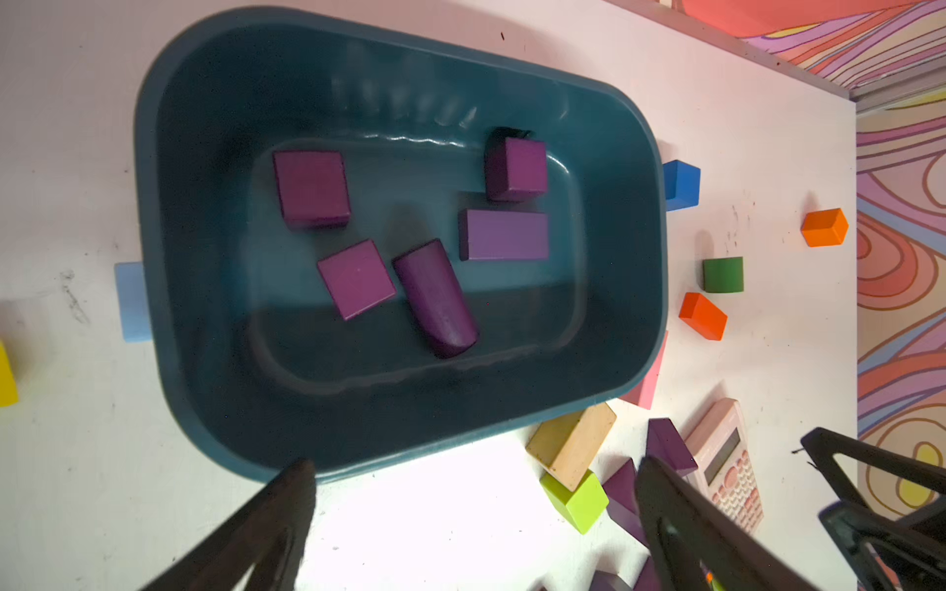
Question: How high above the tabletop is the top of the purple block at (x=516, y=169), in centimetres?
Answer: Its top is 3.1 centimeters up.

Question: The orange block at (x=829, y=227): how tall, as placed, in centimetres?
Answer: It stands 2.8 centimeters high.

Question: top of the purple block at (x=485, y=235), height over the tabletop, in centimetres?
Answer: It reaches 1.9 centimeters.

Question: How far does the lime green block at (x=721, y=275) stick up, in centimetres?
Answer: Its top is 2.6 centimeters up.

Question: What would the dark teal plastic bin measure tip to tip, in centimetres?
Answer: That's around 24.3 centimeters.

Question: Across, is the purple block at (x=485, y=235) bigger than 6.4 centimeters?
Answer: no

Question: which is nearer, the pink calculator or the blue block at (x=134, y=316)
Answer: The blue block is in front.

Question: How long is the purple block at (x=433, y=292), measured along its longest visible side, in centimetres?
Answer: 6.0 centimeters.

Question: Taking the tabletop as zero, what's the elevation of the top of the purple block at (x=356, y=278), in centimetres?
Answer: It reaches 3.2 centimeters.

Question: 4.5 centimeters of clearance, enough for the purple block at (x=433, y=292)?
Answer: yes

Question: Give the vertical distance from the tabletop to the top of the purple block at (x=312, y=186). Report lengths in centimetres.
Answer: It reaches 3.2 centimeters.

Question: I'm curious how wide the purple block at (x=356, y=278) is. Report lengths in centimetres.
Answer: It's about 2.8 centimeters across.

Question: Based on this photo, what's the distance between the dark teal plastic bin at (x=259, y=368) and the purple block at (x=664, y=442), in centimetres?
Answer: Best guess: 30.5 centimeters.

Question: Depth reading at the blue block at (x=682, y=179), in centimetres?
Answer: 26.5 centimeters from the camera.

